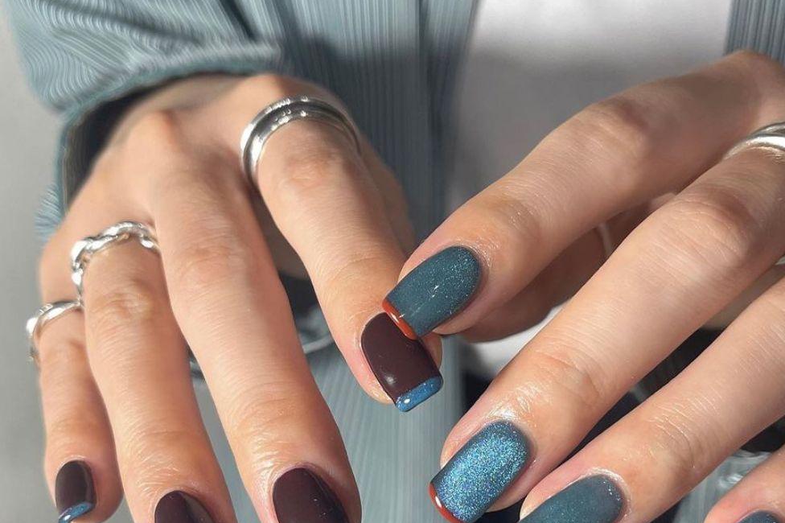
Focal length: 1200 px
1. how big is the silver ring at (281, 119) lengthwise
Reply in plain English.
It's about 20mm long.
